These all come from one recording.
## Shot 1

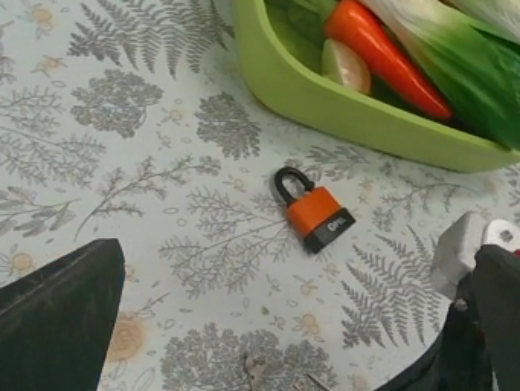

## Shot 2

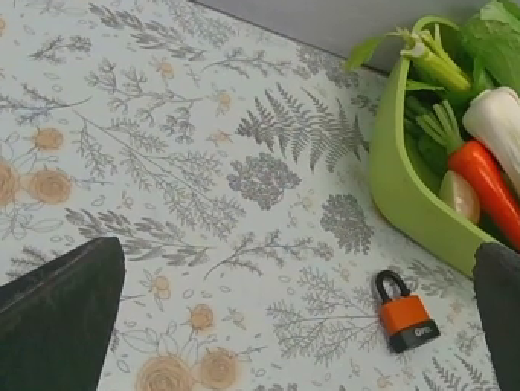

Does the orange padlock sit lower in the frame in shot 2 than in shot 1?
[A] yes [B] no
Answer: A
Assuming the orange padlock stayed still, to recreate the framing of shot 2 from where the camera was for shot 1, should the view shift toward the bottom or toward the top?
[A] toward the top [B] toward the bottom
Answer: A
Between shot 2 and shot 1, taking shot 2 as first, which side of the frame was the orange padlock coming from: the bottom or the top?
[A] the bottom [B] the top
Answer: A
